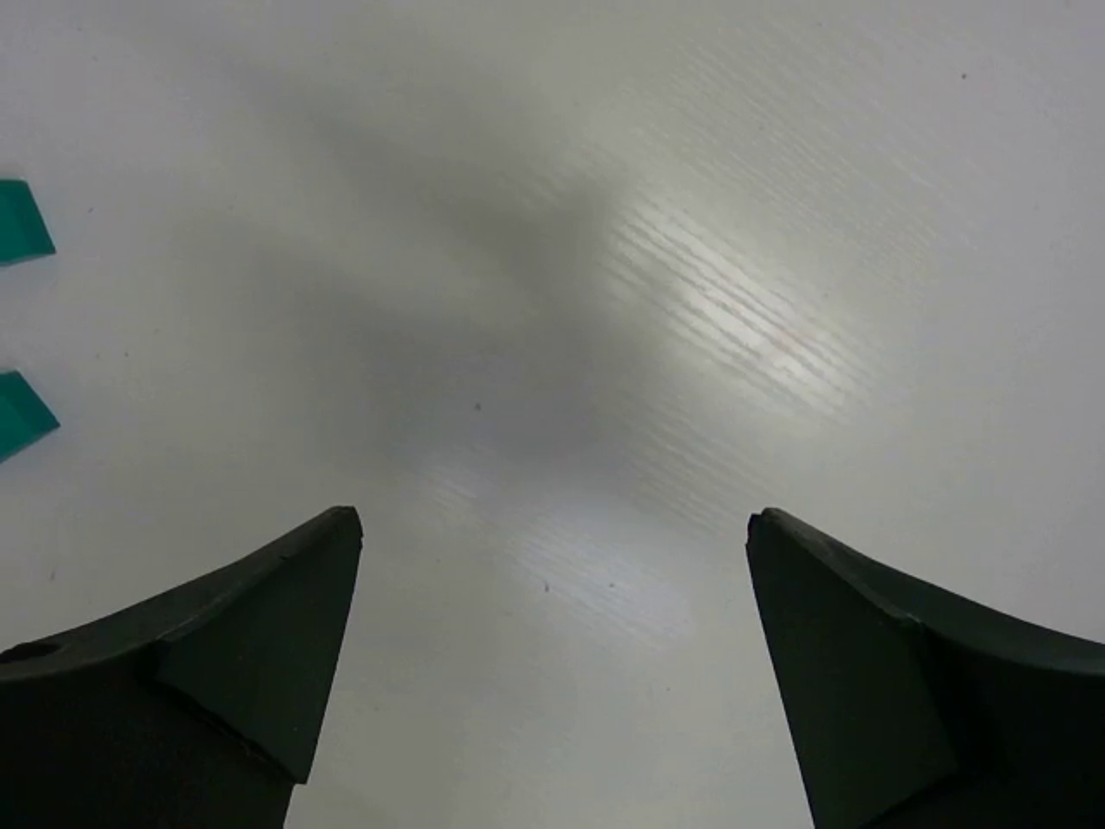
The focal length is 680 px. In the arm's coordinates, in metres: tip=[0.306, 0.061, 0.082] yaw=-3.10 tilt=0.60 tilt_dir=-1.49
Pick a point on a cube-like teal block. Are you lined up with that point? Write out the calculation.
Cube-like teal block: at (25, 237)
Where the gripper would land if it went straight down: (562, 412)
Error right in the image ≈ -0.182 m
Error up in the image ≈ 0.063 m
Image right, in the arm's axes = (cos(yaw), sin(yaw)) = (cos(-3.10), sin(-3.10)) = (-0.999, -0.042)
Image up, in the arm's axes = (-sin(yaw), cos(yaw)) = (0.042, -0.999)
Move = error right * image right + error up * image up = -0.182 * (-0.999, -0.042) + 0.063 * (0.042, -0.999) = (0.184, -0.055) m
New position = tip + move = (0.306, 0.061) + (0.184, -0.055) = (0.490, 0.006) m
Length of the move = sqrt(0.184^2 + (-0.055)^2) = 0.192 m
Lined up (within 0.02 m)? 0.192 >= 0.02, so no
